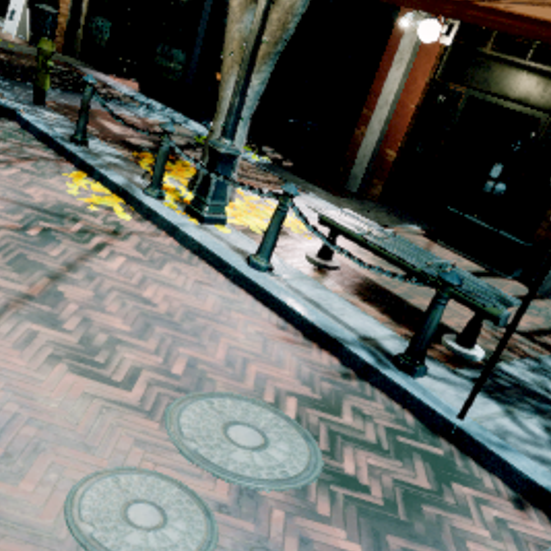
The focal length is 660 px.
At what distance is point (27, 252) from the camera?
575 centimetres

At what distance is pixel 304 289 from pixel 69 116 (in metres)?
6.31

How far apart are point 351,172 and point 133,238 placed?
22.4 ft

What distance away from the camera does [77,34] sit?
18.1 metres

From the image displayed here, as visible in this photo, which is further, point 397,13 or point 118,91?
point 118,91

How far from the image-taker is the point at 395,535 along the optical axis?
12.0 feet

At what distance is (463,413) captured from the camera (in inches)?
198

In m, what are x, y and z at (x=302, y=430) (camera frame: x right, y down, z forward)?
(0.18, 1.07, 4.41)

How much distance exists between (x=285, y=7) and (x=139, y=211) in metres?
2.74

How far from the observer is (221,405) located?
14.3ft

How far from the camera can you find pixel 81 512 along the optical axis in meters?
2.96

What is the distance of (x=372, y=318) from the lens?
6615 millimetres

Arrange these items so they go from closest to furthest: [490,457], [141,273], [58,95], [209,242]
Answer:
[490,457]
[141,273]
[209,242]
[58,95]

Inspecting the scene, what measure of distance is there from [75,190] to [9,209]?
1.33 metres

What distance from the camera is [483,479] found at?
4623mm

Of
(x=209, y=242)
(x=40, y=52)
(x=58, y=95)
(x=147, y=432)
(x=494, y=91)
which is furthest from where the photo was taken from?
(x=58, y=95)

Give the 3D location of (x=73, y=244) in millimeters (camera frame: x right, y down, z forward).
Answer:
(-1930, -258, 6290)

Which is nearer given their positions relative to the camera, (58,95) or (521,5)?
(521,5)

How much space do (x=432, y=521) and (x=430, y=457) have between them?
0.79 meters

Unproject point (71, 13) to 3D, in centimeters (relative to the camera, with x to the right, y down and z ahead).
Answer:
(-522, -633, 1784)

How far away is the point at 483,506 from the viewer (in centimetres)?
428

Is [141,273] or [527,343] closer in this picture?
[141,273]

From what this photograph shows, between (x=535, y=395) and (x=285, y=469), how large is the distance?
124 inches
